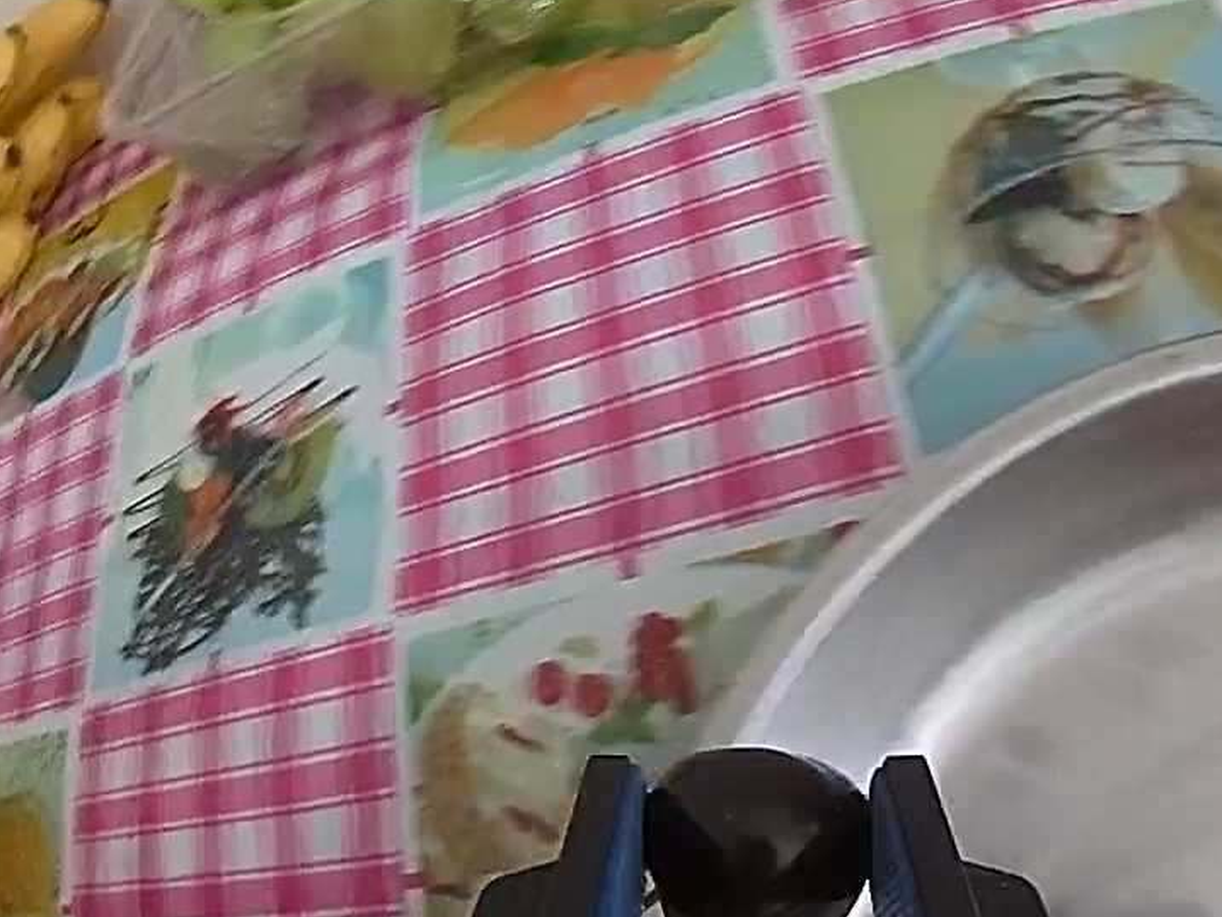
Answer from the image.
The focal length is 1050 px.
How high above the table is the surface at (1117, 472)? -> Its height is 2.2 cm.
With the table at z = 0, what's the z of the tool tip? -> The drop is 6.0 cm.
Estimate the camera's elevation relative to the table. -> The camera is at 18.7 cm.
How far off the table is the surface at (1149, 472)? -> It's 1.9 cm up.
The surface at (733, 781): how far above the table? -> It's 7.5 cm up.
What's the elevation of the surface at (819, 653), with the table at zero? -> It's 3.0 cm up.
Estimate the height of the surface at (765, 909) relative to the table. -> Its height is 7.4 cm.
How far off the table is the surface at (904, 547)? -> It's 3.1 cm up.
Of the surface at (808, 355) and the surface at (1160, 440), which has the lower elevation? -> The surface at (808, 355) is lower.
